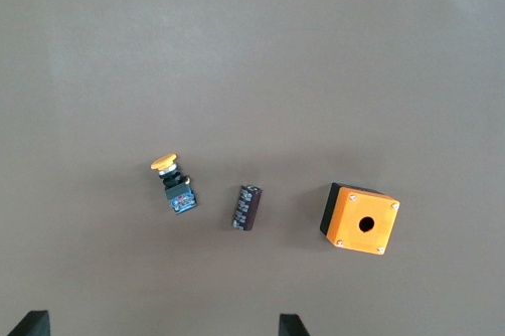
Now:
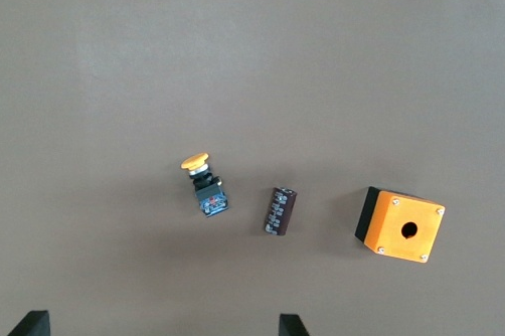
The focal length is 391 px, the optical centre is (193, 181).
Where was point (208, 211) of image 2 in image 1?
[178, 209]
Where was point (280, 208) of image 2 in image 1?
[245, 205]
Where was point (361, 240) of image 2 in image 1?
[324, 234]
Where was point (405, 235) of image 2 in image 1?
[363, 229]
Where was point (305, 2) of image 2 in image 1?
[265, 8]
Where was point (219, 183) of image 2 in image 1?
[187, 182]
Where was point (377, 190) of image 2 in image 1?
[338, 186]
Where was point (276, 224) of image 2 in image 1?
[242, 220]
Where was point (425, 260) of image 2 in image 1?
[381, 252]
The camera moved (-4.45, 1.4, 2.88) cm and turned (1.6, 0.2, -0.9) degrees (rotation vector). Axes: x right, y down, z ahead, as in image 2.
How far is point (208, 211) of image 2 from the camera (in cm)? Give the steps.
Match in image 1: (178, 209)
Lens distortion: small
Corrected for the turn = (178, 209) rotated by (-1.6, -0.2, 0.9) degrees = (176, 220)
Disparity in x = 176 - 208 = -32 px
Pixels from centre = 176 - 193 = -17 px
Depth = (focal length * move right - pixels from centre * move ahead) / disparity = (391 * (-4.45) - (-17) * 2.88) / (-32) = (-1739.95 - (-48.96)) / (-32) = -1690.99 / (-32) = 52.8 cm
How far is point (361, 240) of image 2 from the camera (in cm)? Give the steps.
Match in image 1: (324, 234)
Lens distortion: small
Corrected for the turn = (324, 234) rotated by (-1.6, -0.2, 0.9) degrees = (322, 247)
Disparity in x = 322 - 361 = -39 px
Pixels from centre = 322 - 193 = 129 px
Depth = (focal length * move right - pixels from centre * move ahead) / disparity = (391 * (-4.45) - 129 * 2.88) / (-39) = (-1739.95 - 371.52) / (-39) = -2111.47 / (-39) = 54.1 cm
